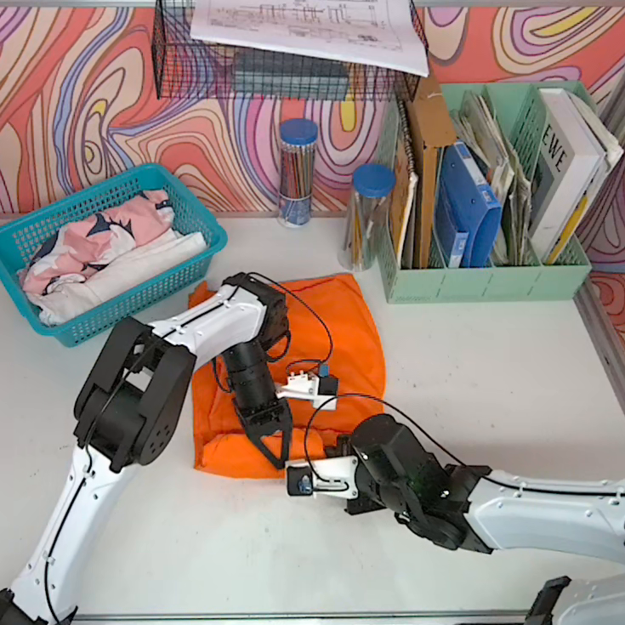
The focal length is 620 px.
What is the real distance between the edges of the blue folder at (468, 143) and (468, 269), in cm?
20.3
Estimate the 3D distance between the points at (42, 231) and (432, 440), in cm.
74.5
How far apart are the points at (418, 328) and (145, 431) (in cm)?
59.1
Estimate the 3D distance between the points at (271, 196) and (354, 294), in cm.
28.9
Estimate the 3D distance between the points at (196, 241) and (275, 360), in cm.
29.7
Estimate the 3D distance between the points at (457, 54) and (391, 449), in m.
0.674
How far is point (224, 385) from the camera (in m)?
0.860
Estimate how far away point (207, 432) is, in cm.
93.8
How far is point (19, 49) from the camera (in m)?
0.999
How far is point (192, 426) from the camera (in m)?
0.945
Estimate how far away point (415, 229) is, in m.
0.972
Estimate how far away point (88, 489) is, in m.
0.626
